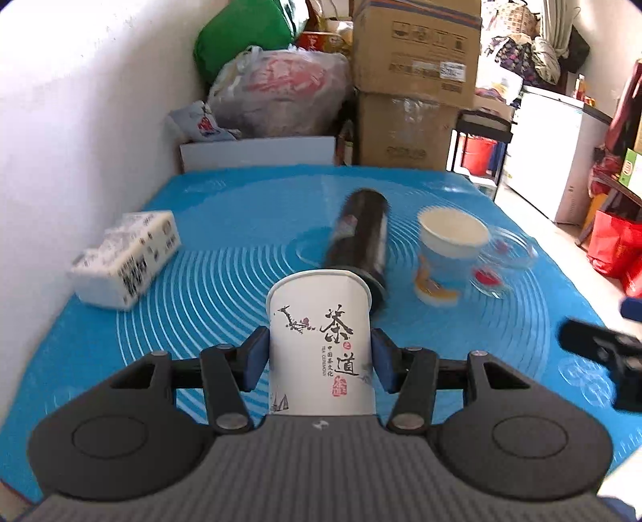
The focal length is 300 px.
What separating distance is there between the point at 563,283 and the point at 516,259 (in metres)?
0.138

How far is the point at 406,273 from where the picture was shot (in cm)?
33.7

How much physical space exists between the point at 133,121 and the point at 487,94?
0.867 meters

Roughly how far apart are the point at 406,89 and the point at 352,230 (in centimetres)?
43.3

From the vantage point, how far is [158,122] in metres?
0.512

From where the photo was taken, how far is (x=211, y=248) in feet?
1.216

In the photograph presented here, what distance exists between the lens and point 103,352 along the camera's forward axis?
0.223m

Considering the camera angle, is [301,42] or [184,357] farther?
[301,42]

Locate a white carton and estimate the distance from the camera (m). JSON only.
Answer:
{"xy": [124, 257], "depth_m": 0.256}

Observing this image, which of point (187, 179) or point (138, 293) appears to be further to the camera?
point (187, 179)

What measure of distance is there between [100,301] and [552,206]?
7.184ft

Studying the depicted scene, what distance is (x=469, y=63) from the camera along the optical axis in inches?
18.82

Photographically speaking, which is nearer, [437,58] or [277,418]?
[277,418]

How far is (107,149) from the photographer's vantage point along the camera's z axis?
0.354m

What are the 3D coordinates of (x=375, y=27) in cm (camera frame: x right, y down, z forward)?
(10.4, -46.5, 45.2)

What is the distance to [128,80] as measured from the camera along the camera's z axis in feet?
1.207

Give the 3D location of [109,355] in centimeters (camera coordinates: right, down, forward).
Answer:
(-20.2, 8.7, 22.1)

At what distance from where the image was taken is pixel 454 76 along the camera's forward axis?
1.644 ft
